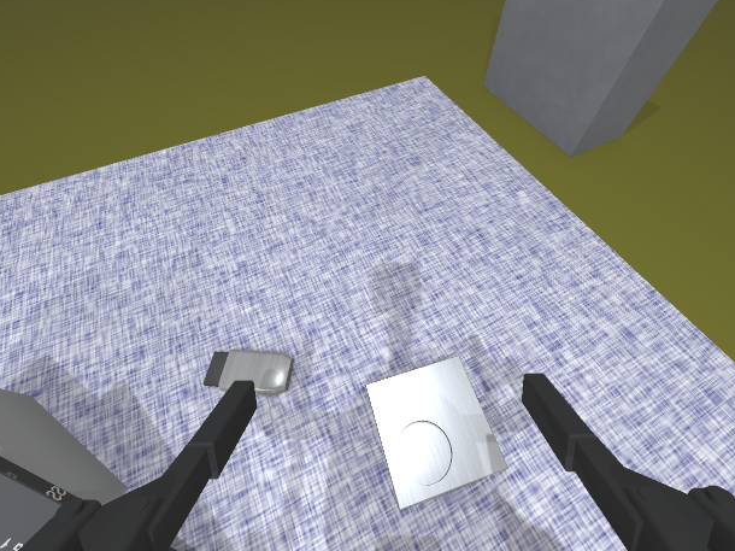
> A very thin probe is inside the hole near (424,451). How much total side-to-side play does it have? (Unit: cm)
approximately 3.1 centimetres
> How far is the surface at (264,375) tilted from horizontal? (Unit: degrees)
approximately 0°
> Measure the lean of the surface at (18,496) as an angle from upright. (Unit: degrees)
approximately 58°
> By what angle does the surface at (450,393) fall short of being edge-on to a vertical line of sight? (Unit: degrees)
approximately 90°
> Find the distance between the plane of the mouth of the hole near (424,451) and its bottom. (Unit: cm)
approximately 0.4 centimetres
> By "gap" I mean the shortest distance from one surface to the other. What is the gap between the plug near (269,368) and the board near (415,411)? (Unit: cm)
approximately 5.0 centimetres
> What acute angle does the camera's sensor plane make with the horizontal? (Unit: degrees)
approximately 30°
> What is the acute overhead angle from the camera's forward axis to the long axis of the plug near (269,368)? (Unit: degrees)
approximately 81°
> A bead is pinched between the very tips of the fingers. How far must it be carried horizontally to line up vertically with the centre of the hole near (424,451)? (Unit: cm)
approximately 2.6 centimetres
